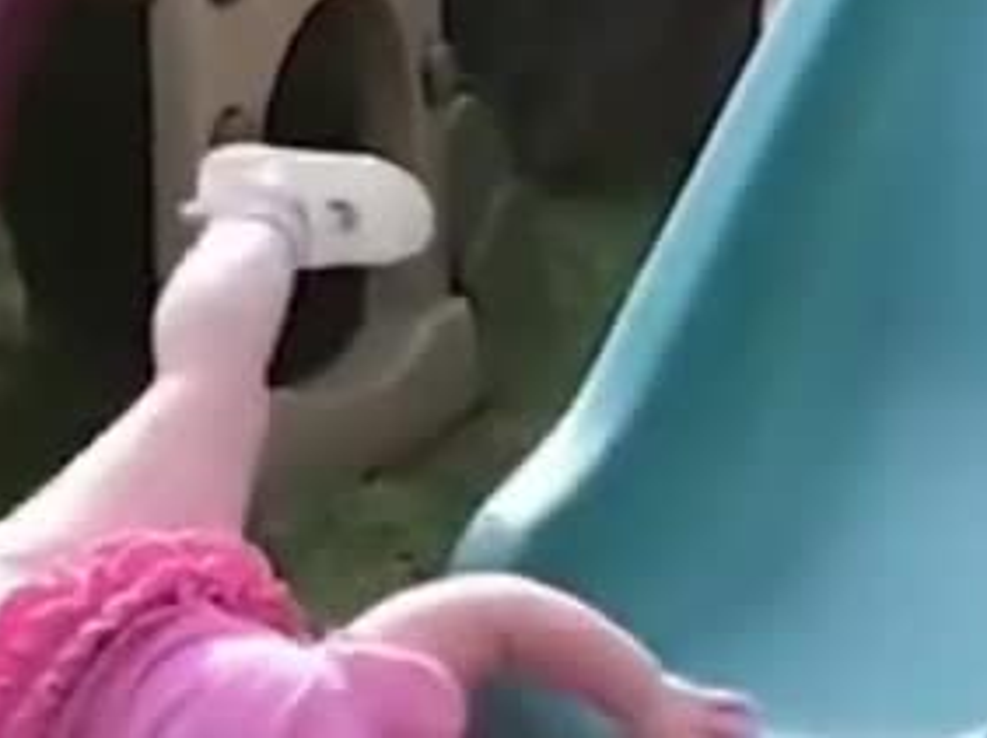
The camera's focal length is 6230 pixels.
### what is distance of the spot at pixel (x=666, y=285) to the camera
3.66 m

### Can you tell if the white sandal at (x=320, y=201) is closer to the camera than the spot at pixel (x=166, y=50)?
yes

### Depth of the spot at pixel (x=936, y=225) from the viewer?
3.78 m

### What is the depth value of the spot at pixel (x=8, y=36)?
4.11 m

### Can you estimate how far the spot at pixel (x=166, y=50) is from the white sandal at (x=320, y=201)?
0.90 m

### I'd like to know the distance between the spot at pixel (x=8, y=36) and the spot at pixel (x=666, y=285).
0.64 m

